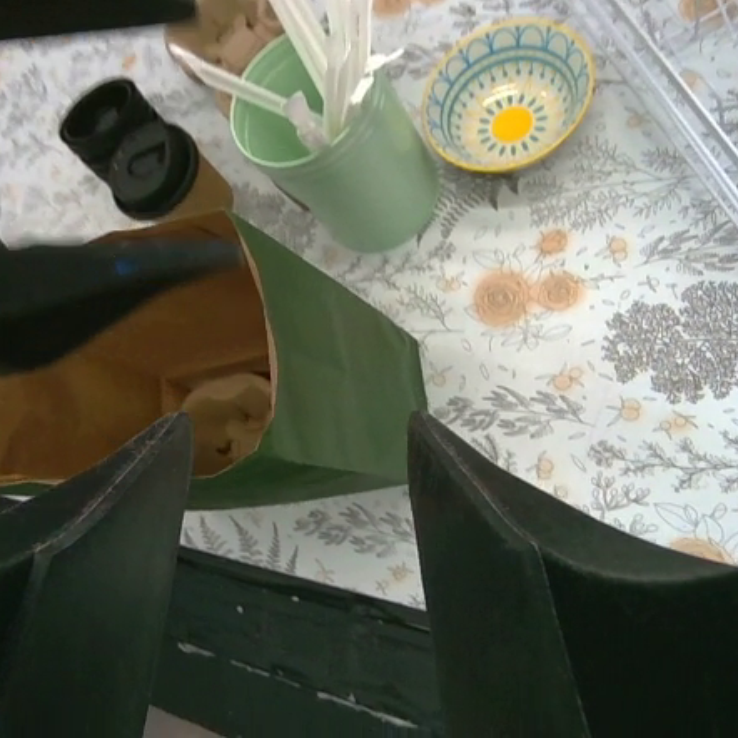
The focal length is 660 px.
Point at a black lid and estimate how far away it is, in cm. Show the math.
Position in the image: (156, 161)
Opposite edges: (128, 214), (178, 127)
Span in pixels = √((178 - 128)² + (214 - 127)²) = 100 px
True span ≈ 8.4 cm
Distance = focal length · true span / span in pixels = 660 · 8.4 / 100 = 55.4 cm
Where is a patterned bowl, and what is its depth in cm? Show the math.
Position in the image: (511, 87)
Opposite edges: (426, 95), (591, 95)
Span in pixels = 591 - 426 = 165 px
True span ≈ 12.0 cm
Distance = focal length · true span / span in pixels = 660 · 12.0 / 165 = 48.0 cm
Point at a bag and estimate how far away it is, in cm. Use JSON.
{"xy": [296, 383], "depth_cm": 30.4}
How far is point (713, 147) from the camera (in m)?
0.454
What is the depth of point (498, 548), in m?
0.080
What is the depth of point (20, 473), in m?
0.421
